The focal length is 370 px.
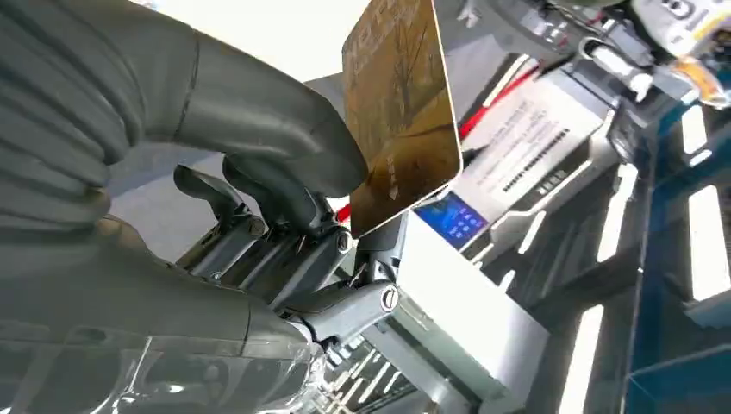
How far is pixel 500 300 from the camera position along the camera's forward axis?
3.812 m

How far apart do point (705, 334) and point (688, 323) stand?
14.1 centimetres

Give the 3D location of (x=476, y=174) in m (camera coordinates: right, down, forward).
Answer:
(2.202, -0.705, 7.462)

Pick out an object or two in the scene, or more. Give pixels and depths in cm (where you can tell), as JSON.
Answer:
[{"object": "card", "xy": [402, 113]}, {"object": "sensor", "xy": [470, 297], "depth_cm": 366.4}]

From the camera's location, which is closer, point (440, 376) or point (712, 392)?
point (712, 392)

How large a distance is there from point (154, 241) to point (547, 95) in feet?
19.277

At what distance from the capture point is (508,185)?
23.599 ft

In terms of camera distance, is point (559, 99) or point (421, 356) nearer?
point (421, 356)

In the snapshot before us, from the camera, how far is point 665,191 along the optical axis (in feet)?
12.002

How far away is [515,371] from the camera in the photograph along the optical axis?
3368mm

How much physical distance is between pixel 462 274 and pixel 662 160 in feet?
8.711

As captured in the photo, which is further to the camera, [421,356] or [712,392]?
[421,356]

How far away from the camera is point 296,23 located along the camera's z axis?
537 millimetres

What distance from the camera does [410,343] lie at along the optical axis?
386.8cm

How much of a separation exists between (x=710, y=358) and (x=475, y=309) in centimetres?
192.9

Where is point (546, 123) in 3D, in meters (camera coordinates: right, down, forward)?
(2.963, -1.419, 6.112)

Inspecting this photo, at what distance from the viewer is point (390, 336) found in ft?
12.903

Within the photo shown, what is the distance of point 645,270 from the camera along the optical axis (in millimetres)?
2741
